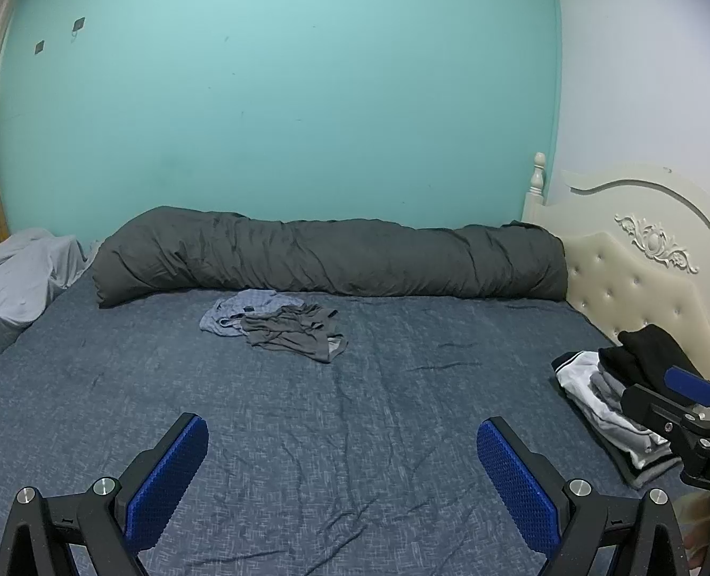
sensor-to-pixel (418, 169) distance ... 130.3 centimeters
pixel (251, 238) distance from lens ... 104.8 centimeters
pixel (373, 409) observed depth ... 64.2 centimeters
pixel (580, 431) ↔ pixel (119, 324) distance ... 124.9 centimeters
distance camera to pixel (119, 324) ... 77.0 centimeters
nearest pick (pixel (580, 431), pixel (189, 155)) ... pixel (580, 431)
pixel (574, 101) distance from viewpoint ... 108.4 centimeters
